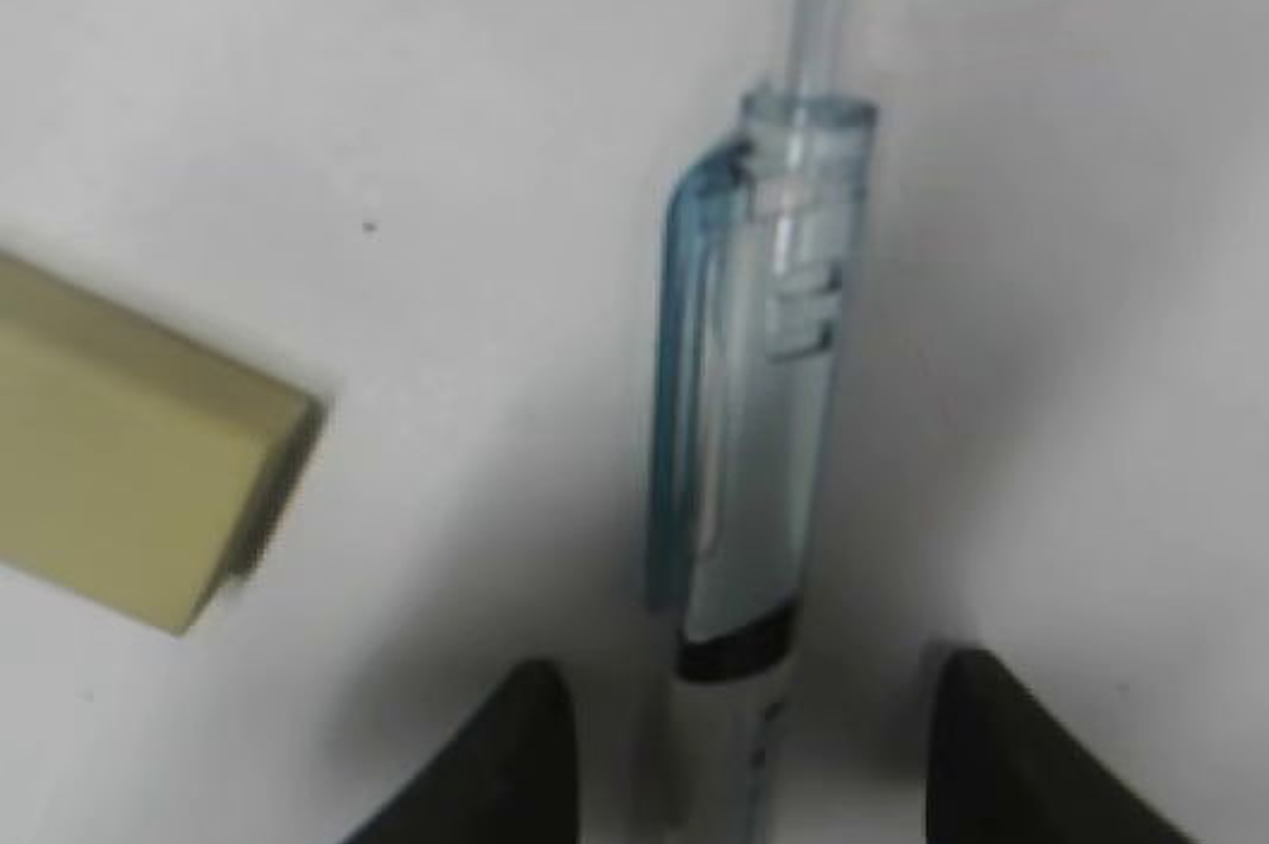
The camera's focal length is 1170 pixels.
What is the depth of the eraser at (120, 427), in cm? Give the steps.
Physical size ~ 2.2 cm
Edges: (49, 582), (167, 327)
Size in the image = sqrt((167 - 49)**2 + (582 - 327)**2) = 281 px
Distance from the camera = focal length * physical size / size in the image = 1170 * 2.2 / 281 = 9.2 cm
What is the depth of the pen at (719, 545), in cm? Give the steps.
Physical size ~ 1.3 cm
Edges: (647, 535), (804, 558)
Size in the image = sqrt((804 - 647)**2 + (558 - 535)**2) = 159 px
Distance from the camera = focal length * physical size / size in the image = 1170 * 1.3 / 159 = 9.6 cm
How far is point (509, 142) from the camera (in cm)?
9.0
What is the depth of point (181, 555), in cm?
9.3
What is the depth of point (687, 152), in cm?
9.0
